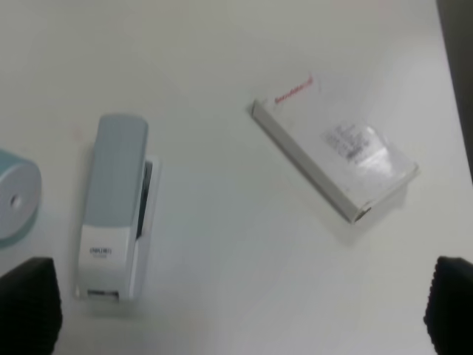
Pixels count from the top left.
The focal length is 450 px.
How far is the stapler at x=114, y=205 from me, looking through this camera? I need it in centimetres. Just the number.
34.0

How far off is the sharpener at x=15, y=202 from the hand's fingertips? I need it in centimetres. Just the number.
28.4

I'm aiming for the stapler at x=114, y=205: left or right from here?
left

